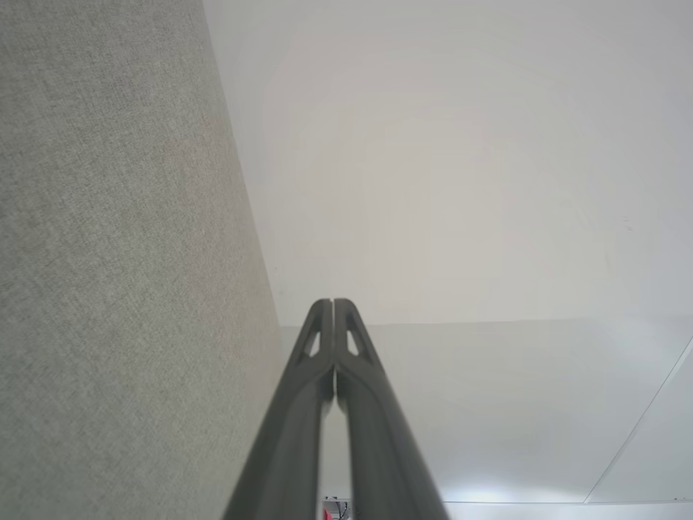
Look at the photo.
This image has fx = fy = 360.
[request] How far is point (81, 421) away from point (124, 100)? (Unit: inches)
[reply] 6.5 inches
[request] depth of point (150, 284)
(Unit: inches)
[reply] 8.1 inches
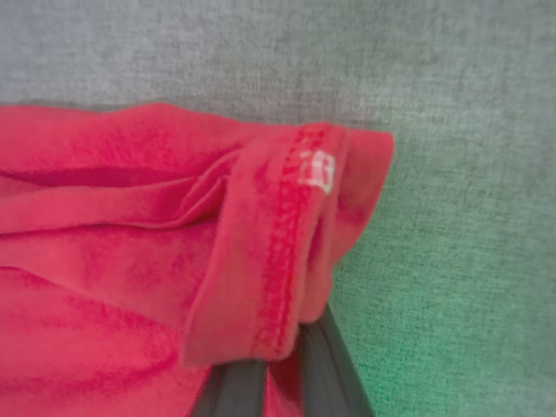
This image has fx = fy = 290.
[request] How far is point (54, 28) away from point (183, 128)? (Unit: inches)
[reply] 2.2 inches
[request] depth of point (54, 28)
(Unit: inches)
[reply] 3.4 inches
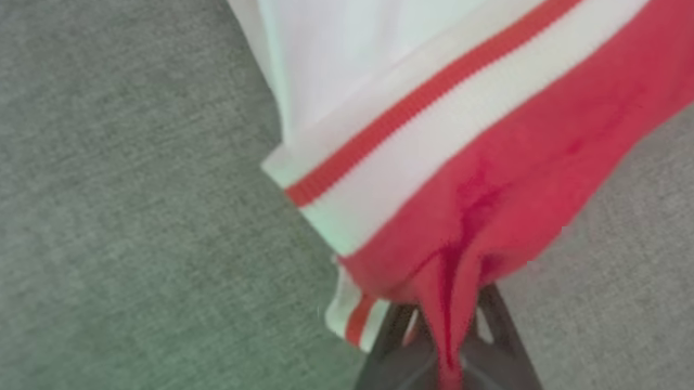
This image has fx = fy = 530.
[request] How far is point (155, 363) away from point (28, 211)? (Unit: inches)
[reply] 1.4 inches
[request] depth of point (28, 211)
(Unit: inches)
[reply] 4.2 inches
